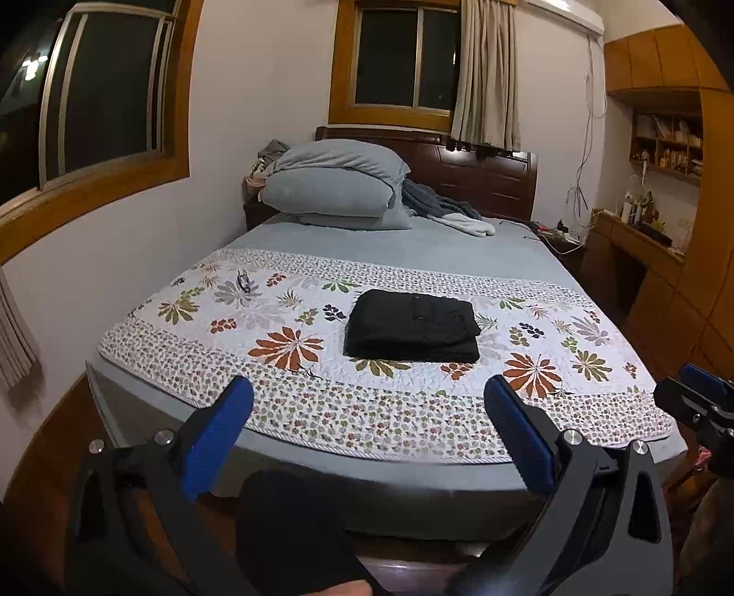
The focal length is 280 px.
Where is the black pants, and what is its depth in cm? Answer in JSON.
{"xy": [412, 324], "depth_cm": 69.7}
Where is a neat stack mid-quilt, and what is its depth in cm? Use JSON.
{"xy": [294, 404], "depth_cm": 51.8}
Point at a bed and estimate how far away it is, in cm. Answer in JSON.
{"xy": [413, 239], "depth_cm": 143.6}
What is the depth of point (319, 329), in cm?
75.1
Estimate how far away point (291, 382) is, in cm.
56.7
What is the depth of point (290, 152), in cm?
140.2
